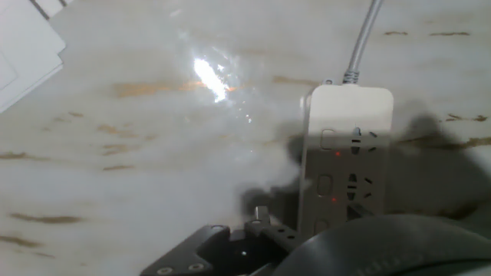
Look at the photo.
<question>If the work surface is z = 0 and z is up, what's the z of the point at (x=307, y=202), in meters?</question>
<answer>0.027 m</answer>
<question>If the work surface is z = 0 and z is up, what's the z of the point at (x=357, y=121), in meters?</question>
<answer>0.029 m</answer>
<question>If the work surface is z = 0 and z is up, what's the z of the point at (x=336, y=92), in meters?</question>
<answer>0.029 m</answer>
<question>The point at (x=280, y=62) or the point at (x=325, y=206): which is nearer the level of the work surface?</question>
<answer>The point at (x=280, y=62)</answer>
